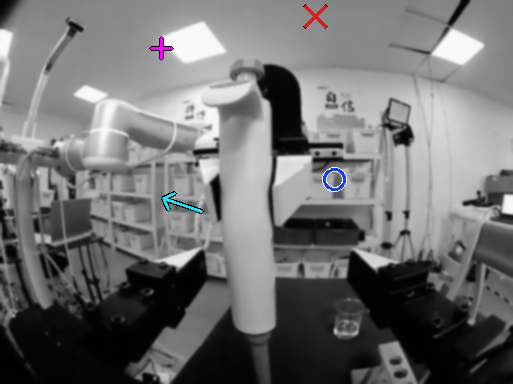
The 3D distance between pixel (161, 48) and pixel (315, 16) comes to 1.7m.
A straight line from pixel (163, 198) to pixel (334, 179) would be 2.2m long.
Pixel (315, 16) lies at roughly 1.3m from the camera.
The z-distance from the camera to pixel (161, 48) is 1.7m.
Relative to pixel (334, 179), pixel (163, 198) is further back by 0.7m.
